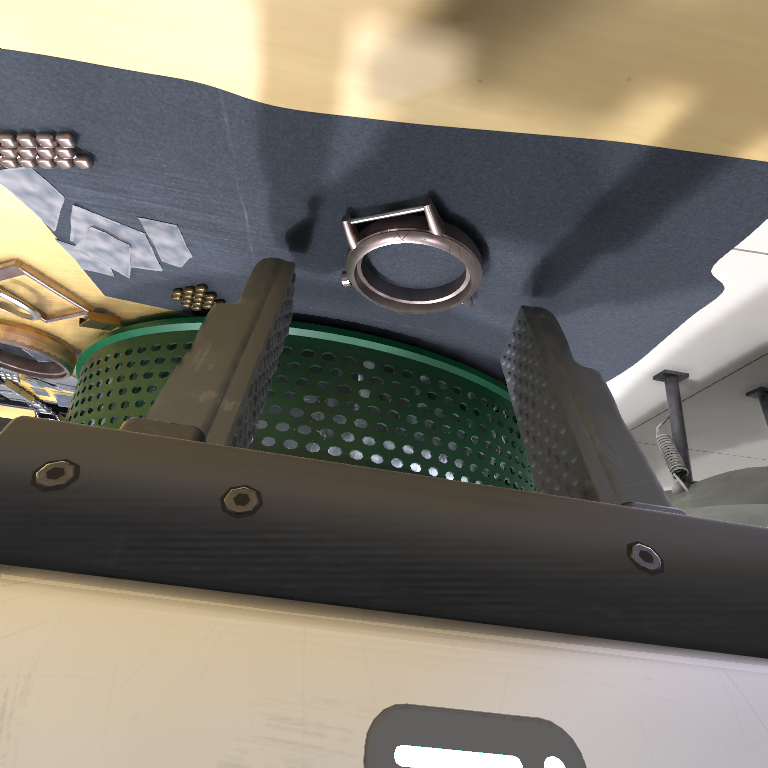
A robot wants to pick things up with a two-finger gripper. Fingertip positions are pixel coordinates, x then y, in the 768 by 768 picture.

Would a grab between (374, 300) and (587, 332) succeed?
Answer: No

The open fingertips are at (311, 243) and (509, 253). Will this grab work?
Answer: Yes

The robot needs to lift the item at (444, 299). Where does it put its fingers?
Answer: [[301, 243], [519, 265]]

